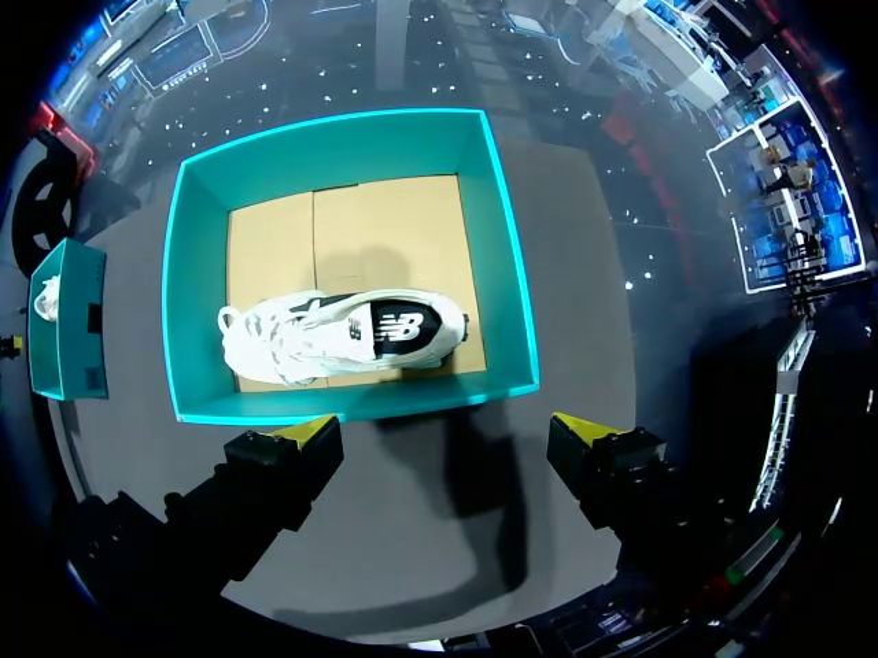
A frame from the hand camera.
1. Taking image rows numbered from the top, is the row of the shoe near (x=303, y=336) minus the row of the teal shoebox near (x=349, y=150) negative or positive? Format: JSON
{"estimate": "positive"}
2. Going by the picture, should the shoe near (x=303, y=336) be shifted right or left to make it less off-centre? Format: JSON
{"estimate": "right"}
3. Dragging the shoe near (x=303, y=336) to the left in the image: away from the centre or toward the centre? Format: JSON
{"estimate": "away from the centre"}
